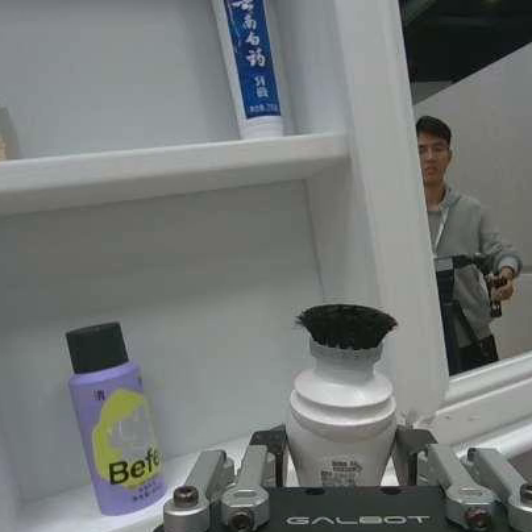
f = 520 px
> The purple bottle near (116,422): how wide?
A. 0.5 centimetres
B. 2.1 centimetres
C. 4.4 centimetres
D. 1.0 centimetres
C.
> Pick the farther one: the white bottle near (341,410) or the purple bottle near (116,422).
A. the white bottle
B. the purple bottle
B.
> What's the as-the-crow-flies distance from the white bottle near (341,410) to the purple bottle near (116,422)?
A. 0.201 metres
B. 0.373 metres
A.
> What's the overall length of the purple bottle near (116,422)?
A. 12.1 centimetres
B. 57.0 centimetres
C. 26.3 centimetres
A.
